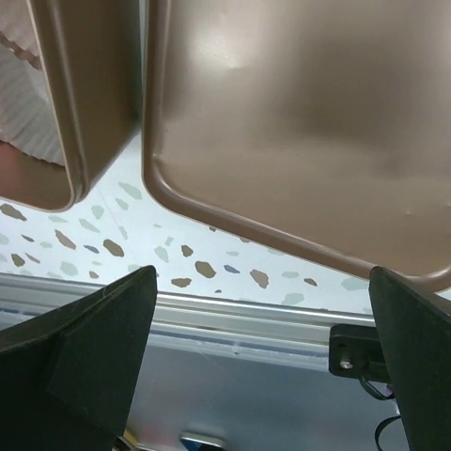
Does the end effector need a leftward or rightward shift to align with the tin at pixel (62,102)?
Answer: left
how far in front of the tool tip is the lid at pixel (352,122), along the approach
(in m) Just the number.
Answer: 0.061
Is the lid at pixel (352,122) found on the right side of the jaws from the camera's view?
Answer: Yes.
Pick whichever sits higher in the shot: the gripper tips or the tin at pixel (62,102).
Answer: The tin at pixel (62,102).
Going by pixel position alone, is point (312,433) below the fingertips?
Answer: Yes.
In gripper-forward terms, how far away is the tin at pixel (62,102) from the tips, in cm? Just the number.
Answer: 2.8
